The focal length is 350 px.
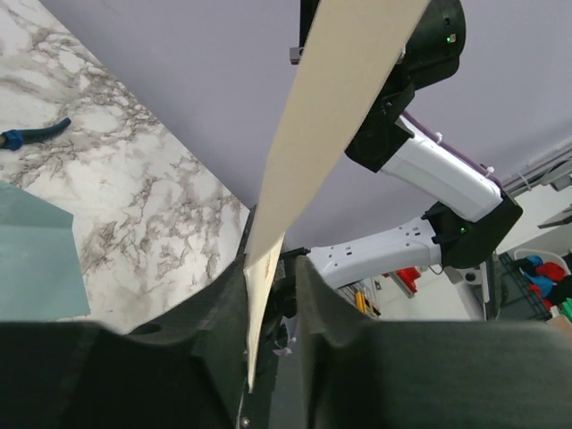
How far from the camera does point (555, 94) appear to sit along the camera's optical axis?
2.181ft

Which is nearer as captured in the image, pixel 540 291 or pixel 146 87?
pixel 146 87

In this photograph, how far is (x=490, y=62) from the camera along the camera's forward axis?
2.108 feet

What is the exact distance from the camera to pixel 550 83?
2.147 ft

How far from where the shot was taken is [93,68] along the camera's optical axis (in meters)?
0.634

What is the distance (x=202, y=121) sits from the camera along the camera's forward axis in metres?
0.746

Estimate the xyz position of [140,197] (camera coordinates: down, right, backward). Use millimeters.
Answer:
(-33, -237, -558)

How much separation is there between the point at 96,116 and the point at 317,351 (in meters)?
0.632

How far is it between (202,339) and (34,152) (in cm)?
49.8

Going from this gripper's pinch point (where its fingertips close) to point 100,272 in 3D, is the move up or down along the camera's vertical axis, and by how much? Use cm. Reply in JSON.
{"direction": "down", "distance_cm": 4.8}

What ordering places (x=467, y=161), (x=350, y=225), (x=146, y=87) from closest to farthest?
(x=467, y=161) → (x=146, y=87) → (x=350, y=225)

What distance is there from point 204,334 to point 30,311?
0.370 metres

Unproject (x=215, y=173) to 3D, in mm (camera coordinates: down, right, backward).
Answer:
(-104, -169, -810)

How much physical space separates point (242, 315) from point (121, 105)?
63.8 cm

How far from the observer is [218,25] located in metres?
0.646

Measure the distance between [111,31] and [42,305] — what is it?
1.792 feet

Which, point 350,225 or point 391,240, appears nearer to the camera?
point 391,240

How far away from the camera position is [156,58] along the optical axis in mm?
683

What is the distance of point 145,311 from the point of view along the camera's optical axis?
1.491 feet

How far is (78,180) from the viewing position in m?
0.479

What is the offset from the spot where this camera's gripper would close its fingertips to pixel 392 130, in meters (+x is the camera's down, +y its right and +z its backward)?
(-0.112, 0.115, -0.216)

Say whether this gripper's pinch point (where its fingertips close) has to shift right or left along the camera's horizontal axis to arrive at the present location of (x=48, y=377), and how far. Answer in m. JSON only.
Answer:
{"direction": "left", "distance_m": 0.016}

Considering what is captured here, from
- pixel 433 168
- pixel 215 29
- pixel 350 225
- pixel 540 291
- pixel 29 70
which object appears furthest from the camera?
pixel 540 291

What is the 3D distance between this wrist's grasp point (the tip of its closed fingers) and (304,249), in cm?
41.5

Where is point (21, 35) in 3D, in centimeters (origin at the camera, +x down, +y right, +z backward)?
(-28.4, -41.3, -53.7)

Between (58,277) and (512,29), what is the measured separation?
2.615ft

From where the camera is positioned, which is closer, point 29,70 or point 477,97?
point 29,70
